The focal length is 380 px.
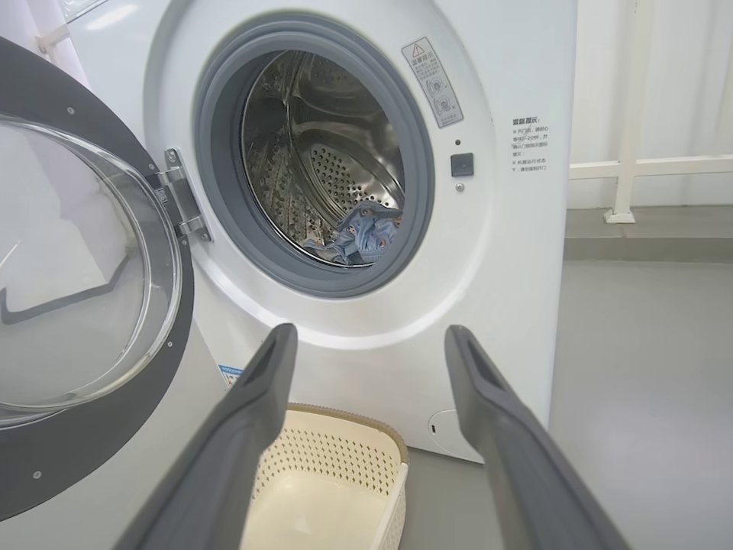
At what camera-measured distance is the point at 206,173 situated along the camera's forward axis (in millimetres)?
532

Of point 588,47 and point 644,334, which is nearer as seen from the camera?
point 644,334

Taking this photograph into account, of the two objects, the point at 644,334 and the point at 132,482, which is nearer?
the point at 132,482

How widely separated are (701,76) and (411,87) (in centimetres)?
114.2

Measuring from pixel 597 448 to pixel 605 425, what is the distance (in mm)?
54

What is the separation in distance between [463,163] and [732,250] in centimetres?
104.3

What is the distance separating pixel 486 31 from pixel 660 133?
112.7 cm

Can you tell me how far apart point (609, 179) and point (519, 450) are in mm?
1395

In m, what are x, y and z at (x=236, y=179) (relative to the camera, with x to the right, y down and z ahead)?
(-0.198, -0.144, 0.574)

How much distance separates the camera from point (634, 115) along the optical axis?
107.7 cm

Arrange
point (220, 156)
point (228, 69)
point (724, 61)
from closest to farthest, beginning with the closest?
point (228, 69), point (220, 156), point (724, 61)

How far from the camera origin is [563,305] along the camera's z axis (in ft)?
3.09

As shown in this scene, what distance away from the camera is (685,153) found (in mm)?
1117

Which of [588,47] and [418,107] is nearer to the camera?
[418,107]

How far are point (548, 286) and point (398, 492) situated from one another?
276mm

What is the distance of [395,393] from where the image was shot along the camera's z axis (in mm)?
555

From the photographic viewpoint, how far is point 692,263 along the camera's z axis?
1.02 m

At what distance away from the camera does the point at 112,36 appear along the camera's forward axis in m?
0.48

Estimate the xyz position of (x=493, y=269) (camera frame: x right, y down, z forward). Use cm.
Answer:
(13.5, -0.5, 40.7)

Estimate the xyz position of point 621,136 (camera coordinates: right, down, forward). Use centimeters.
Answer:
(74.1, -40.4, 112.5)

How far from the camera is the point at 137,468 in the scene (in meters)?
0.69

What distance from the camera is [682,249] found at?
1.02 meters

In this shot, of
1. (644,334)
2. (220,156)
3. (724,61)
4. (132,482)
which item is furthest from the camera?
(724,61)
